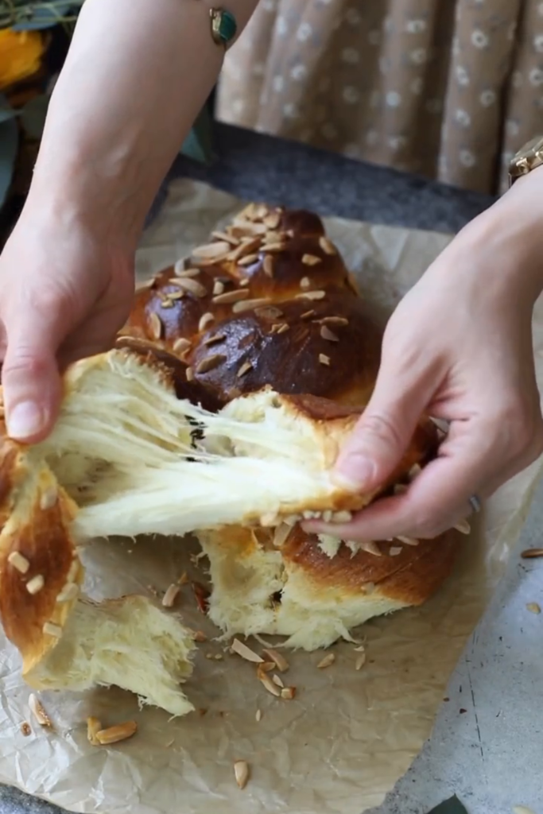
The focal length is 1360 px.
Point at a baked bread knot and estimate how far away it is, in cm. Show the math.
Pixel: (299, 353)
Endpoints: (240, 213), (344, 637)
Size in pixels = √((344 - 240)² + (637 - 213)²) = 437 px
Actual size ≈ 23.1 cm
Depth = focal length × actual size / size in pixels = 1360 × 23.1 / 437 = 71.9 cm
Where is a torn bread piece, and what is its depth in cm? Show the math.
Pixel: (191, 453)
Endpoints: (35, 447), (406, 470)
Size in pixels = √((406 - 35)² + (470 - 447)²) = 372 px
Actual size ≈ 16.2 cm
Depth = focal length × actual size / size in pixels = 1360 × 16.2 / 372 = 59.2 cm
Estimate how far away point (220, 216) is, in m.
0.88
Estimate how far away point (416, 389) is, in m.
0.58
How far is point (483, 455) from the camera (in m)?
0.58
